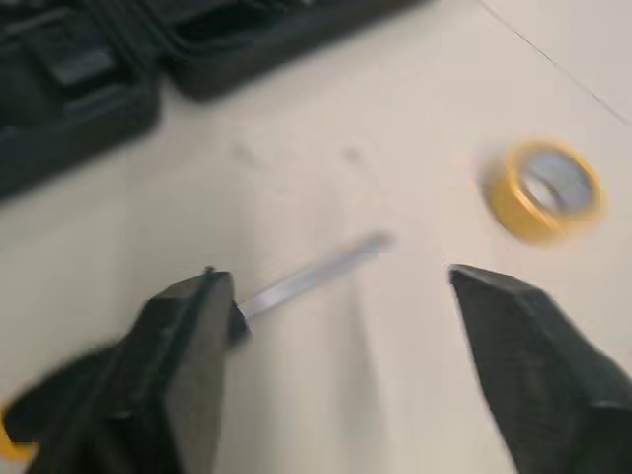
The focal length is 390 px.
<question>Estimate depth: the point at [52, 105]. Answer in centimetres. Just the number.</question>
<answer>16.7</answer>
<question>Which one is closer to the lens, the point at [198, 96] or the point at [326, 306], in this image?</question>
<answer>point at [326, 306]</answer>
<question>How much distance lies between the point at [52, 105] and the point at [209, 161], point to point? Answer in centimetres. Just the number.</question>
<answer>7.1</answer>
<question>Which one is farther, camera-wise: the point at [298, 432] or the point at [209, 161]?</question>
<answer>point at [209, 161]</answer>
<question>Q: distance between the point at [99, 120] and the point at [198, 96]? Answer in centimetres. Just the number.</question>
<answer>4.7</answer>
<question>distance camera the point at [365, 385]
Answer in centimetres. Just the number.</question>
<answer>14.4</answer>
